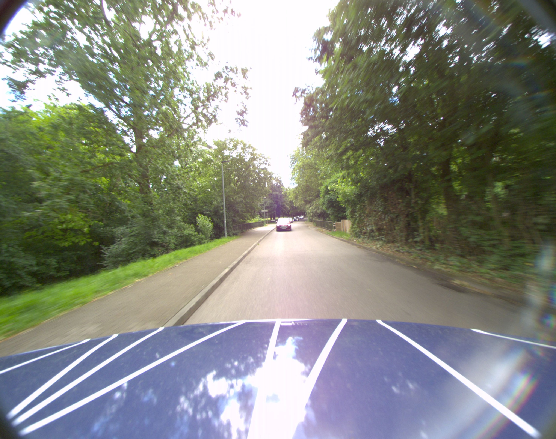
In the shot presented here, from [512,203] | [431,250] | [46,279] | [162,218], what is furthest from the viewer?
[46,279]

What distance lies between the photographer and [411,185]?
24.4ft

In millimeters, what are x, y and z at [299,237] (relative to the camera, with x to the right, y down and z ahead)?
(1772, 1364, 17138)

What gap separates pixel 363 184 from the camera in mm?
9528

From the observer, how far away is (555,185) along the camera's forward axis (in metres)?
3.36

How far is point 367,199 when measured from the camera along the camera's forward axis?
10.3 metres

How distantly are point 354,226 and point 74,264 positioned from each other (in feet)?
70.1

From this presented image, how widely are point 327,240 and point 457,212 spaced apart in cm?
903

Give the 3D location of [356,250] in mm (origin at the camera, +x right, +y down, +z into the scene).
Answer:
(3938, 1451, 9923)

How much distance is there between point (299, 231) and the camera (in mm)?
24094

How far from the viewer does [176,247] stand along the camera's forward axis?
13.5 metres

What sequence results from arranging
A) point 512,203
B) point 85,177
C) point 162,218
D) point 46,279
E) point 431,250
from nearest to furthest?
point 512,203 → point 431,250 → point 85,177 → point 162,218 → point 46,279

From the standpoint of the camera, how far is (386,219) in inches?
344

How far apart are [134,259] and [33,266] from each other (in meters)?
7.70

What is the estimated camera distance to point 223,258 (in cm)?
810

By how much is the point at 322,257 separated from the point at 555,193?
6.02 m

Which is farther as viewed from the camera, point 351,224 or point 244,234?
point 244,234

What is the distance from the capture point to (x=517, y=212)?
4.39 metres

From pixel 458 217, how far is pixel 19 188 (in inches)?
977

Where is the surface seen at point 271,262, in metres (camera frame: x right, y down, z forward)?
(-0.30, 1.60, 7.73)

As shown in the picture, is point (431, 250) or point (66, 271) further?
point (66, 271)

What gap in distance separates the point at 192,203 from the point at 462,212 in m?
18.1

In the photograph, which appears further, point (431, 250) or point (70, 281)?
point (70, 281)
